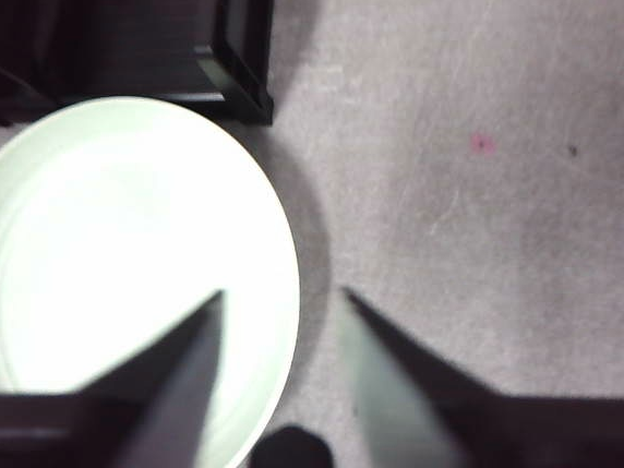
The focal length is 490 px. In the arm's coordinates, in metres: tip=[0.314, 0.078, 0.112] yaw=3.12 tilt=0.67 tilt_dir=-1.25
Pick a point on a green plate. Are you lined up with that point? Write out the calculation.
Green plate: at (111, 273)
Spot straight below the gripper: (336, 314)
Offset right in the picture: about -0.120 m
Offset up in the picture: about 0.020 m
Picture right, in the arm's axes = (cos(yaw), sin(yaw)) = (cos(3.12), sin(3.12)) = (-1.000, 0.022)
Picture up, in the arm's axes = (-sin(yaw), cos(yaw)) = (-0.022, -1.000)
Move = offset right * picture right + offset up * picture up = -0.120 * (-1.000, 0.022) + 0.020 * (-0.022, -1.000) = (0.120, -0.023) m
Target = tip + move = (0.314, 0.078) + (0.120, -0.023) = (0.434, 0.055) m
Distance to move = sqrt(0.120^2 + (-0.023)^2) = 0.122 m
Lined up (within 0.02 m)? 0.122 >= 0.02, so no
